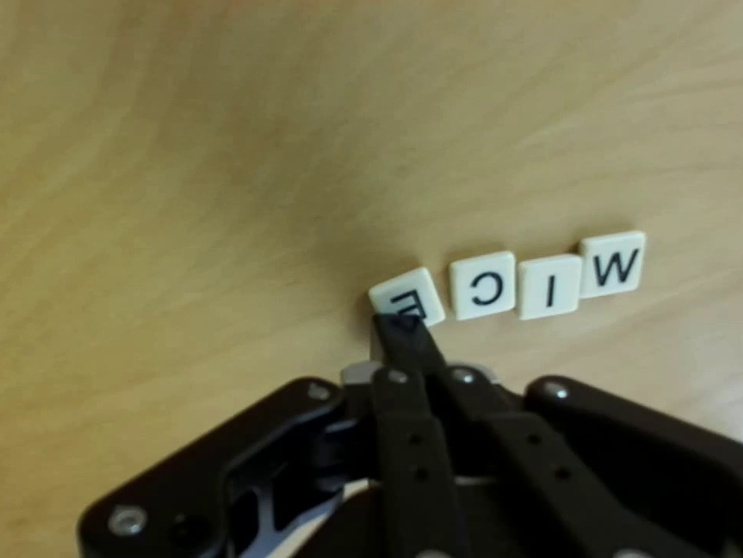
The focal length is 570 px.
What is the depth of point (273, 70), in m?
0.137
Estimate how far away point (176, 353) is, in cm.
17.1
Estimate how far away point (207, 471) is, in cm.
9.6
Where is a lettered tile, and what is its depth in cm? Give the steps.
Position in the image: (482, 276)
Edge pixels: (451, 292), (515, 279)
Span in pixels = √((515 - 451)² + (292 - 279)²) = 65 px
True span ≈ 1.9 cm
Depth = focal length · true span / span in pixels = 570 · 1.9 / 65 = 16.7 cm
